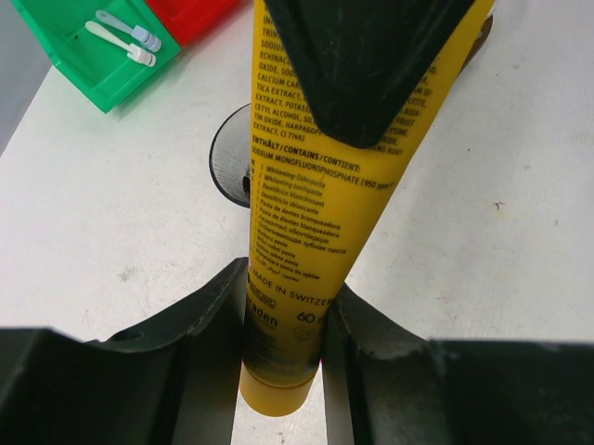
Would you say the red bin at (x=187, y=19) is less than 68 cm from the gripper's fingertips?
Yes.
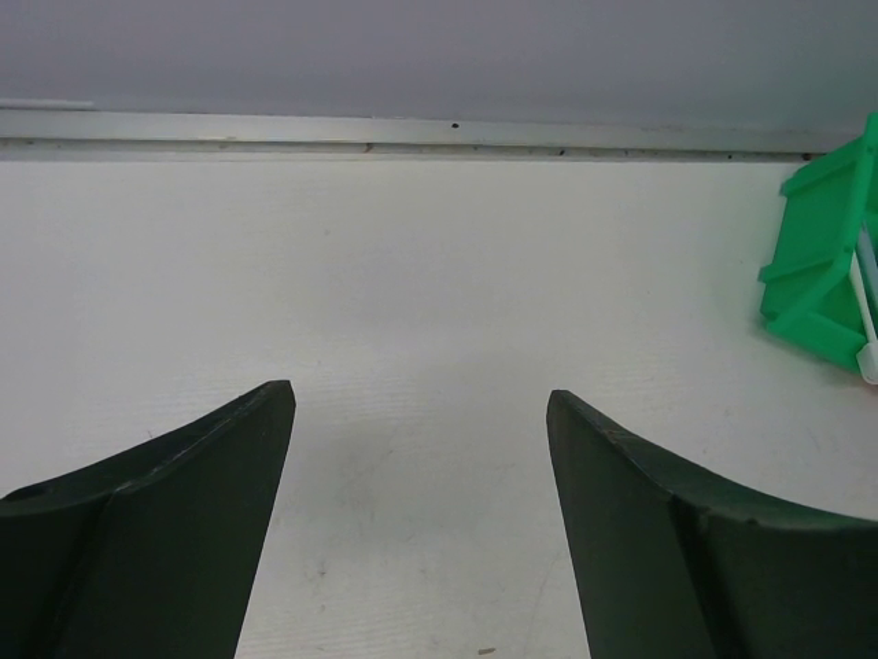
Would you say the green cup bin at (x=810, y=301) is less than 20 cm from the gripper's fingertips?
No.
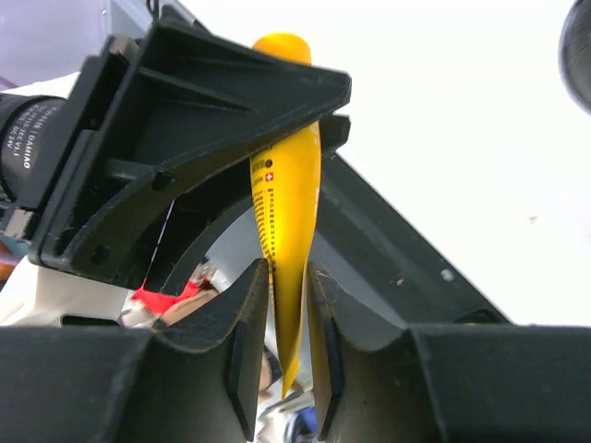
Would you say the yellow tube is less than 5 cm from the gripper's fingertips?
Yes.
